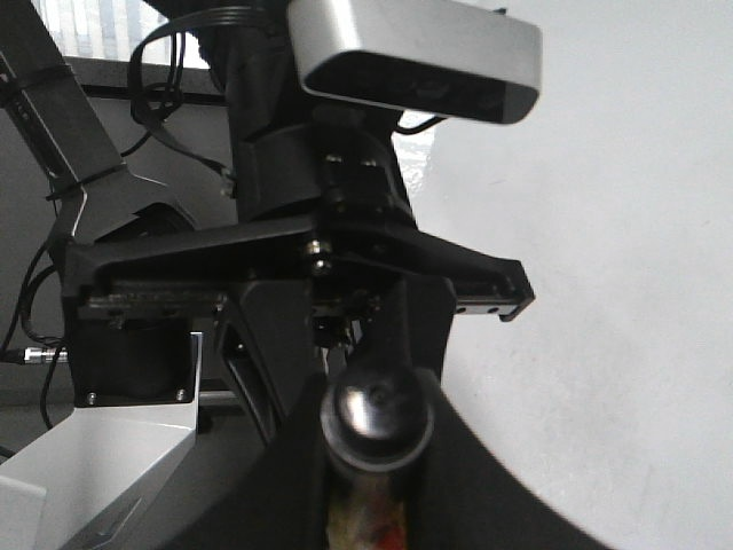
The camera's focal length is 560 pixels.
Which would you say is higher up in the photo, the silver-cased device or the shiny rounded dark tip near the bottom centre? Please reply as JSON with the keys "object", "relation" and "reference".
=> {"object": "silver-cased device", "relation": "above", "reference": "shiny rounded dark tip"}
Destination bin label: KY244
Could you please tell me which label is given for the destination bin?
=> KY244
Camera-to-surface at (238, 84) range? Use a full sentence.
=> The surface at (238, 84) is at a depth of 8.0 inches.
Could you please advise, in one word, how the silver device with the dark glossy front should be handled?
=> Gently
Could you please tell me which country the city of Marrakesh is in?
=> Morocco
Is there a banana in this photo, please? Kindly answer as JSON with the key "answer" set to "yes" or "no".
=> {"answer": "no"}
